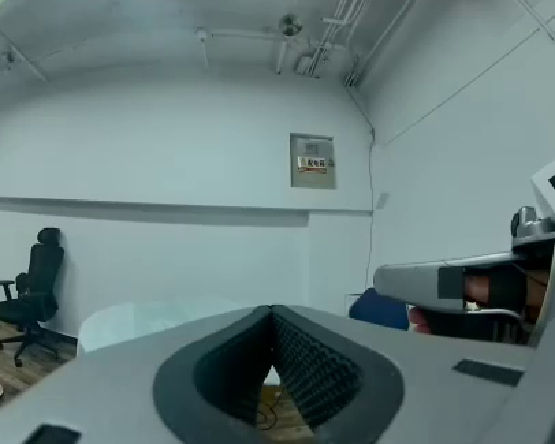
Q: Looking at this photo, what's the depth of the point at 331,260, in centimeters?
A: Around 202.9 centimeters.
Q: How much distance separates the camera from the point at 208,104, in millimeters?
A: I'd estimate 1824 millimeters.
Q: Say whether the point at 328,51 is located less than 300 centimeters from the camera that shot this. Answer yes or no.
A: yes
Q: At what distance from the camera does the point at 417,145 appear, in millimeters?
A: 1553 millimeters.
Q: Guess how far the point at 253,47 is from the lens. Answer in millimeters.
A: 1760 millimeters.
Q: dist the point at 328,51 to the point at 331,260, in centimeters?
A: Estimated: 221.4 centimeters.
